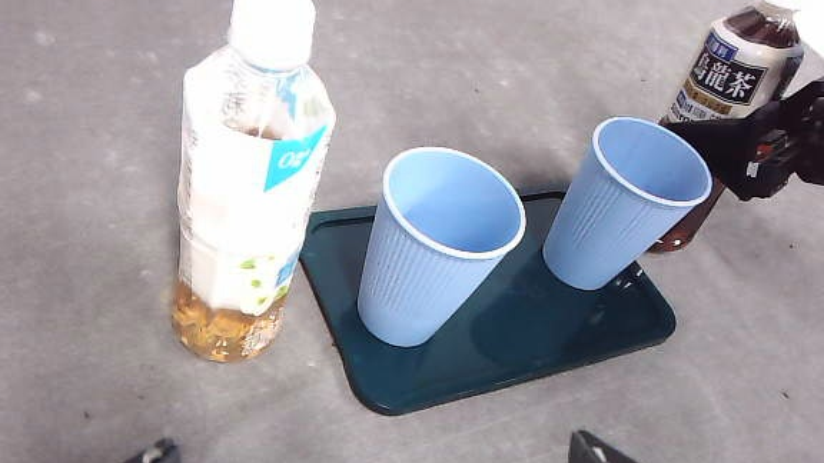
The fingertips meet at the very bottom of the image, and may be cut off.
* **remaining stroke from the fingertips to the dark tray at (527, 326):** 12.4 in
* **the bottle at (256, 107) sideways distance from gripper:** 1.9 in left
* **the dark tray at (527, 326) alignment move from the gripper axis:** 4.1 in right and 4.2 in down
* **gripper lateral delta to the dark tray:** 4.1 in right
